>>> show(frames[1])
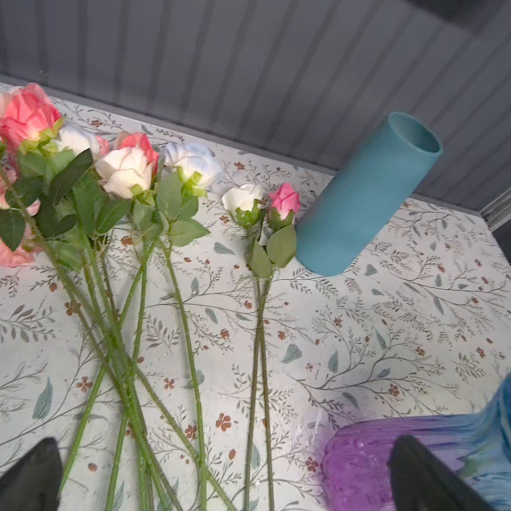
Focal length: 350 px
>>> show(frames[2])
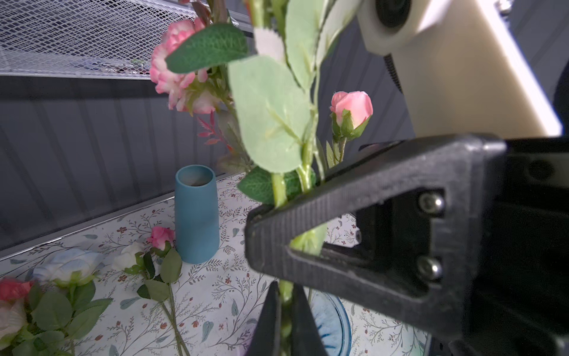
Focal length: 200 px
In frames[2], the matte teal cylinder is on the left.
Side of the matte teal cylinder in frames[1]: right.
